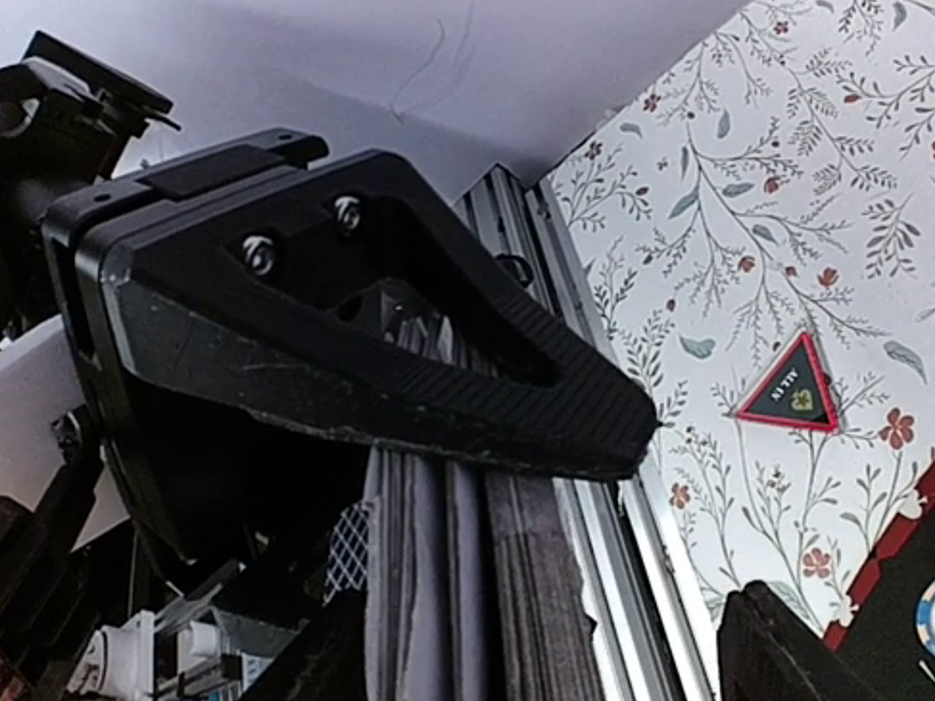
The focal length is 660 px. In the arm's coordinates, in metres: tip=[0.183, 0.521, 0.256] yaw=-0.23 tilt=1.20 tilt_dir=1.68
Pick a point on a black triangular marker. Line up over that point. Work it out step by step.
Black triangular marker: at (793, 398)
Where the gripper would land: (551, 618)
Offset right in the image ≈ -0.030 m, after correcting for the viewing angle (in raw pixels, the point is right of the landing spot)
Offset up in the image ≈ 0.131 m
Image right, in the arm's axes = (cos(yaw), sin(yaw)) = (cos(-0.23), sin(-0.23)) = (0.974, -0.228)
Image up, in the arm's axes = (-sin(yaw), cos(yaw)) = (0.228, 0.974)
Move = offset right * image right + offset up * image up = -0.030 * (0.974, -0.228) + 0.131 * (0.228, 0.974) = (0.001, 0.134) m
New position = tip + move = (0.183, 0.521) + (0.001, 0.134) = (0.184, 0.655) m
Length of the move = sqrt(0.001^2 + 0.134^2) = 0.134 m
Already lined up (within 0.02 m)? 0.134 >= 0.02, so no
